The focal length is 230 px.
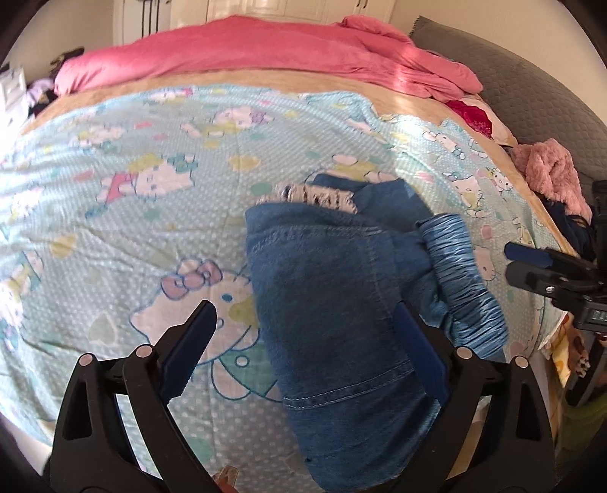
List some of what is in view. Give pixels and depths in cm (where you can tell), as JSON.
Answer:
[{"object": "grey headboard", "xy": [531, 95]}, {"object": "gathered elastic waistband", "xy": [463, 281], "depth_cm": 11.6}, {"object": "blue denim pants", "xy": [334, 303], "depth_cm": 11.0}, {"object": "pink duvet", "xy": [266, 49], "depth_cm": 49.4}, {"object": "light blue cartoon-print bedsheet", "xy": [152, 190], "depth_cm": 19.5}]

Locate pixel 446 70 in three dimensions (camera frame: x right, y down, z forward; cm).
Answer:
(66.5, -80.2, 71.2)

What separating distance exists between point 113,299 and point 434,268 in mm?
222

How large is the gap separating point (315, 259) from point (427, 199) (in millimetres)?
219

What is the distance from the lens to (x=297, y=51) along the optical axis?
526 millimetres

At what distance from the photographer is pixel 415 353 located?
79 mm

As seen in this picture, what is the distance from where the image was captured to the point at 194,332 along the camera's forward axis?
0.275 feet

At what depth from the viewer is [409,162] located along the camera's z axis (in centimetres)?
32.1

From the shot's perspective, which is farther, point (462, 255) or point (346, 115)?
point (346, 115)

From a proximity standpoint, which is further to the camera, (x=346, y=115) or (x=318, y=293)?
(x=346, y=115)

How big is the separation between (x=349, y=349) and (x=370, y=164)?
24.5cm

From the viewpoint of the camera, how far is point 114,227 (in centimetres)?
16.1

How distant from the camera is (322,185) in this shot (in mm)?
208

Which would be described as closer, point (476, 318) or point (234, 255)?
point (476, 318)

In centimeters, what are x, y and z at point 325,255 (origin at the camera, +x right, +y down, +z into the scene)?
(1.2, 0.7, 12.2)

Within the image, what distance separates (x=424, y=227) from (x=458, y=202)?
0.206 meters

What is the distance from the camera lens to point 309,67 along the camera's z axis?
0.566 metres

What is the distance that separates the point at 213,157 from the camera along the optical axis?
0.779 feet
